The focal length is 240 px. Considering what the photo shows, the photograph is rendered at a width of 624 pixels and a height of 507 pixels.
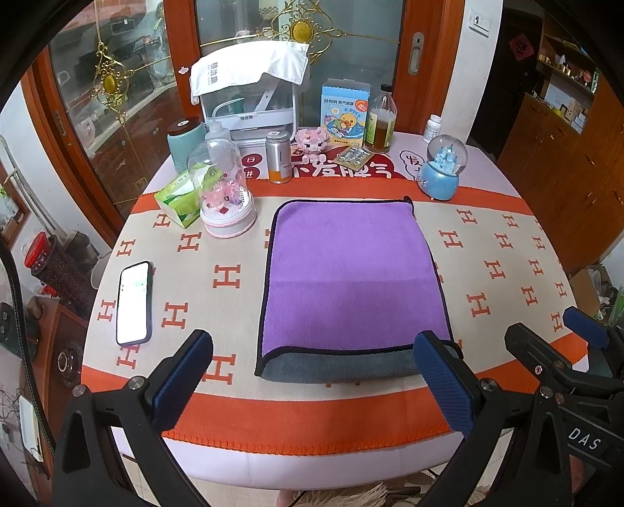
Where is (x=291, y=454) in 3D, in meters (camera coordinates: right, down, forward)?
(-0.024, 0.242, 0.235)

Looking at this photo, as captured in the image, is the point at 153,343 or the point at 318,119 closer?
the point at 153,343

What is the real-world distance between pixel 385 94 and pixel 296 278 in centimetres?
49.9

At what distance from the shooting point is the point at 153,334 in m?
0.32

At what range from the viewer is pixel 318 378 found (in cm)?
28.1

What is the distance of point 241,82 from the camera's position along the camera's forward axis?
0.41 meters

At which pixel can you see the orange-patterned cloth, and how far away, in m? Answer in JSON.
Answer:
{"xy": [507, 273], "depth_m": 0.388}

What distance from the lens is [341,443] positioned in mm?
245

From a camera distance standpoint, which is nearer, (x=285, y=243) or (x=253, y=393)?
(x=253, y=393)

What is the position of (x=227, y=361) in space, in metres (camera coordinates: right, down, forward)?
(-0.117, 0.136, 0.305)

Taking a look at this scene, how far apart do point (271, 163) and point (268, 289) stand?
0.28 metres

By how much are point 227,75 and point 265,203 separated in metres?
0.34

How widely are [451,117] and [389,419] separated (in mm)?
920

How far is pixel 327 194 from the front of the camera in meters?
0.49

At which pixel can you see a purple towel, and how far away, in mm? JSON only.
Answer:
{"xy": [351, 273], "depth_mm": 382}

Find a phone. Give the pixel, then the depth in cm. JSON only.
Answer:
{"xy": [135, 304], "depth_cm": 33.4}

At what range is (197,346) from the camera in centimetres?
9.3

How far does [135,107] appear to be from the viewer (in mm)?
745

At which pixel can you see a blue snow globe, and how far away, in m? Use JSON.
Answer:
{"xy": [443, 168], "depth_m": 0.445}

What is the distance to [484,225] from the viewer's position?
0.46m

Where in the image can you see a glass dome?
(224, 191)

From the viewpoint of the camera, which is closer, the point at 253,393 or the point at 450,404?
the point at 450,404
